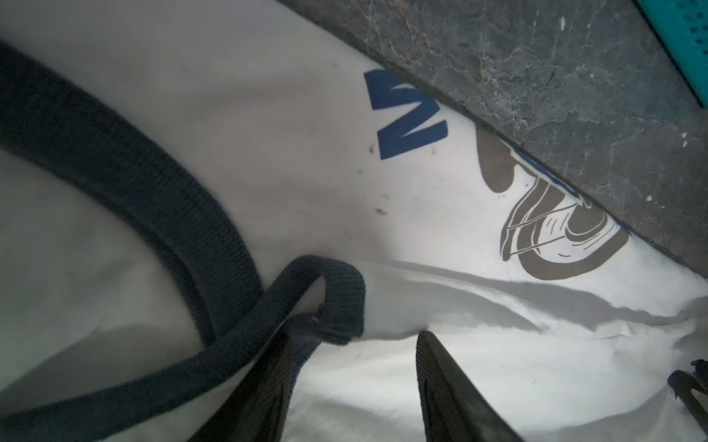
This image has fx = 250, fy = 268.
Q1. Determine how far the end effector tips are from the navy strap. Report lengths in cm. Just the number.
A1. 11.5

